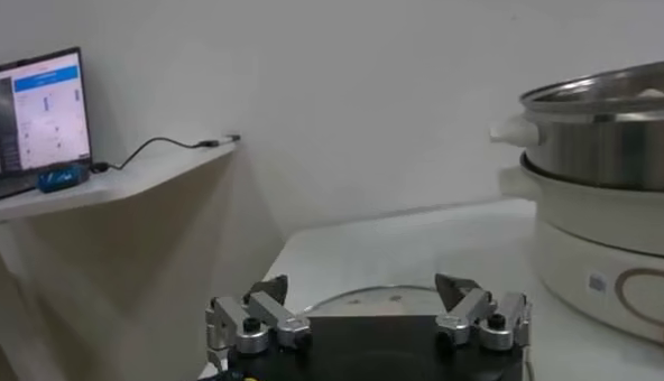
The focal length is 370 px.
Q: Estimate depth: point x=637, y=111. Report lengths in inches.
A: 10.5
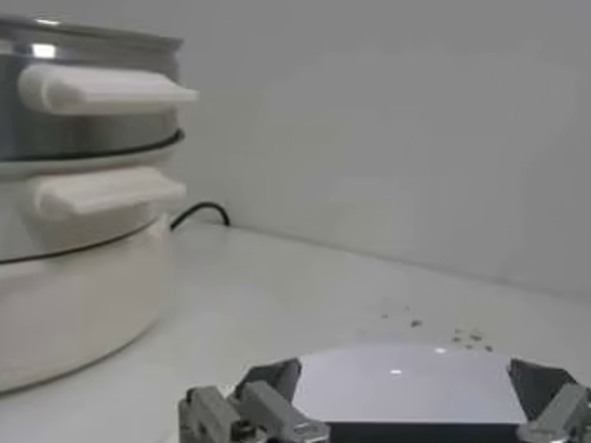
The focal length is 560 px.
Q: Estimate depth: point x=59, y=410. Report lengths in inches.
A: 13.8
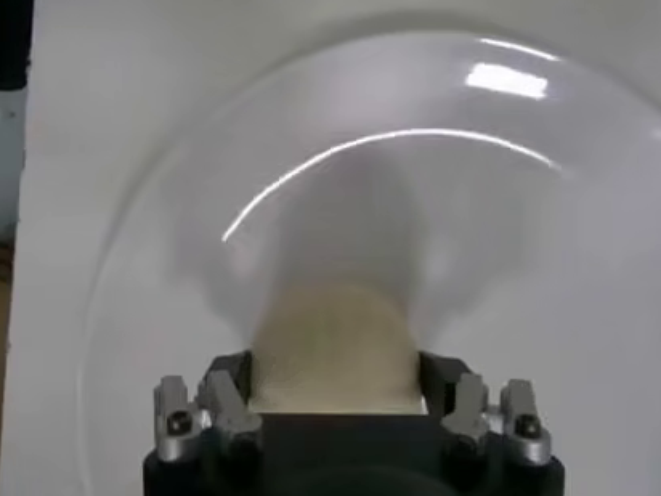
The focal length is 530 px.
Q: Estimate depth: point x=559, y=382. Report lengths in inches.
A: 10.3
